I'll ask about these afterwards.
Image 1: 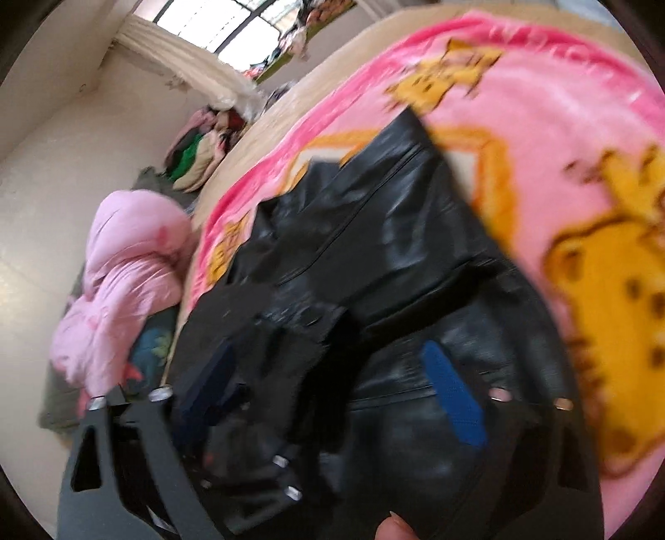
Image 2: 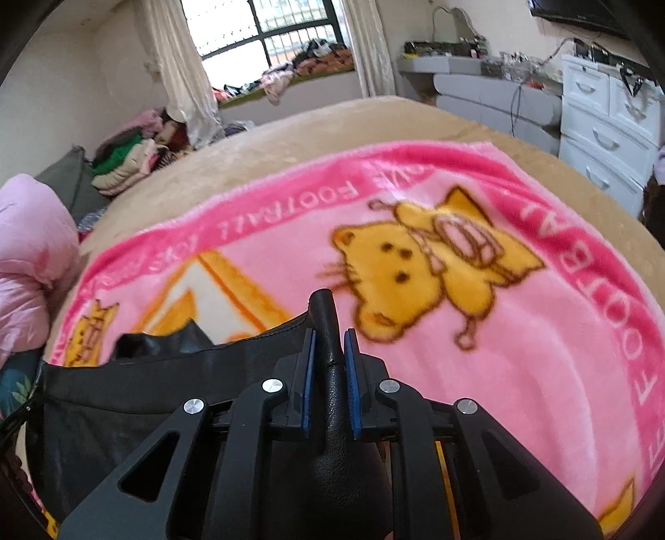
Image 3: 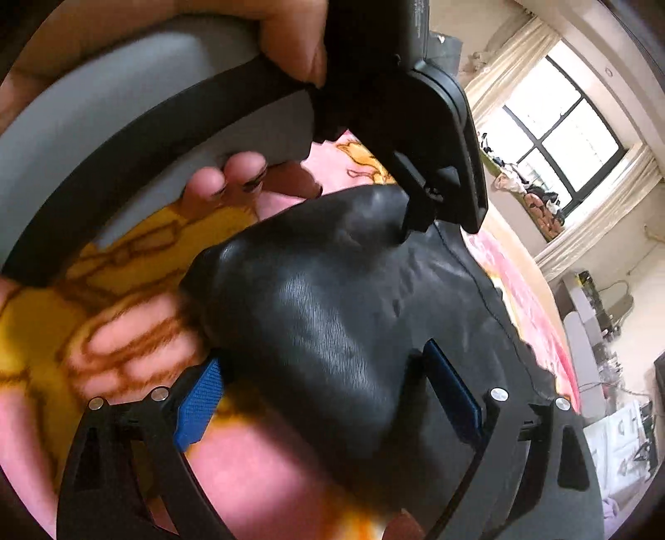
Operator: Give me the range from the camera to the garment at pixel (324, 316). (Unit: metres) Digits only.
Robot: 0.11
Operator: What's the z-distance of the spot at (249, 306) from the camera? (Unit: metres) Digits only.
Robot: 0.10
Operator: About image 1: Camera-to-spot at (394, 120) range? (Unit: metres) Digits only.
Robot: 0.22
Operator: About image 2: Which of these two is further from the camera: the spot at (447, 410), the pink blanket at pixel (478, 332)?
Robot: pink blanket at pixel (478, 332)
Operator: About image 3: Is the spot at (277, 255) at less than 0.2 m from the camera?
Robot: Yes
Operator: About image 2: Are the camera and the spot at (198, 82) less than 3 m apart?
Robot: Yes
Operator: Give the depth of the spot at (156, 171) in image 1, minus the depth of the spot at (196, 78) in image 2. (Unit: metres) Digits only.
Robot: 0.34
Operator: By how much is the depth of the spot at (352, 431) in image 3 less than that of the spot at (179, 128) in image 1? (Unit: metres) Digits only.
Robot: 2.01
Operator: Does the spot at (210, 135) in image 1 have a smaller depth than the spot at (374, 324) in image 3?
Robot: No
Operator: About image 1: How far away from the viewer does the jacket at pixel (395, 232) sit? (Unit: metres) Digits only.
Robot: 0.19
